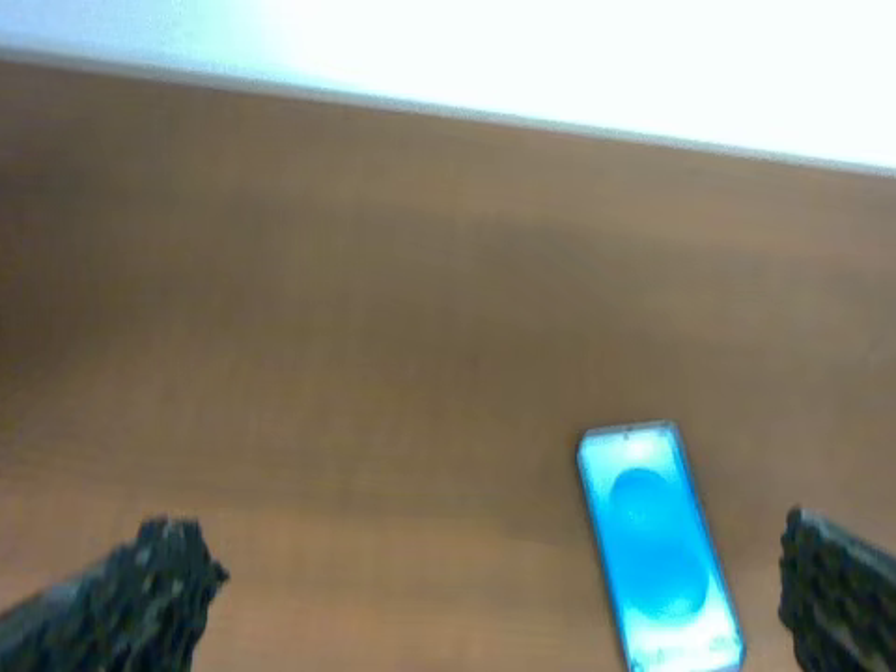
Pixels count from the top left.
In the end effector frame, the vertical misalignment between the approach axis and the slim rectangular blue-screened phone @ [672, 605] is 248 mm down.
The side of the gripper that the slim rectangular blue-screened phone is on is the right.
In camera coordinates, the slim rectangular blue-screened phone has a depth of 382 mm.
